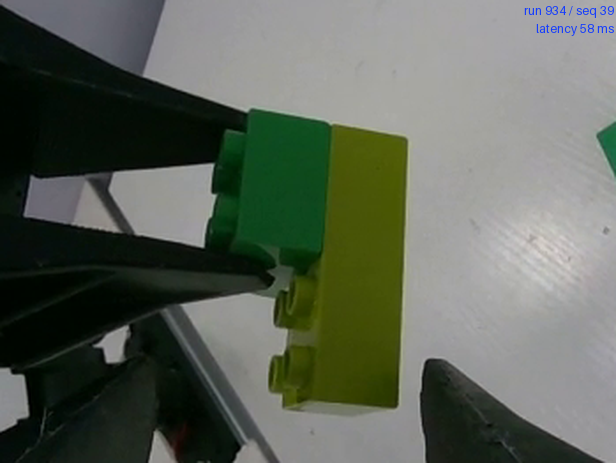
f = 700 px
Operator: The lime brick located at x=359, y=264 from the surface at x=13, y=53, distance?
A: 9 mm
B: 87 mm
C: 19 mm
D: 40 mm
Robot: B
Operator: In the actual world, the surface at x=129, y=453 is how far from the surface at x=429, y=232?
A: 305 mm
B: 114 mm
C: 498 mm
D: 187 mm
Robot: A
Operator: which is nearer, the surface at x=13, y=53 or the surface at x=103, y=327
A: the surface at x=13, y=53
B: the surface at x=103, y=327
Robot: A
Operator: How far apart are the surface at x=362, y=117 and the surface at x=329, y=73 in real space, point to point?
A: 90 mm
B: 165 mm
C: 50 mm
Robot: C
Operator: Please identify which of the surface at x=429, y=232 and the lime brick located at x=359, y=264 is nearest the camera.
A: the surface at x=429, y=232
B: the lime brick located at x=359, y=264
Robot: B
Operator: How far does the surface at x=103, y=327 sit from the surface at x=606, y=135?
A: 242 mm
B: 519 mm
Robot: A
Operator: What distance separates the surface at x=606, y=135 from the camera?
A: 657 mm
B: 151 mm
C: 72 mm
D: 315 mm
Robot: D
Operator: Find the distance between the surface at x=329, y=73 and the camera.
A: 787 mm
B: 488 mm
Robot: B
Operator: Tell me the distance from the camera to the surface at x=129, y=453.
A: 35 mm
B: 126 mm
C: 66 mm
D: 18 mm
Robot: B
